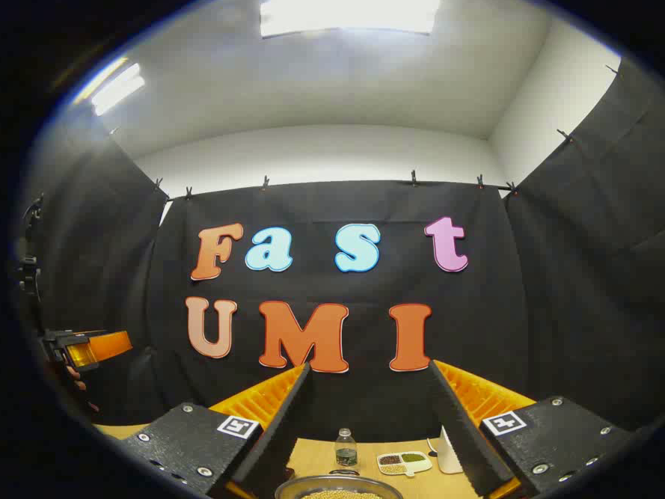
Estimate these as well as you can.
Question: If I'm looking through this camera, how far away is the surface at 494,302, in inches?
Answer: 29

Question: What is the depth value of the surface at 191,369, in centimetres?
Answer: 81

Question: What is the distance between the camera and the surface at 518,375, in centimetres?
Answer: 59

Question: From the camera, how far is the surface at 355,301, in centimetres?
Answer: 80

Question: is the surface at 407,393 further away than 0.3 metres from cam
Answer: yes

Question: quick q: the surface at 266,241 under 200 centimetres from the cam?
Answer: yes

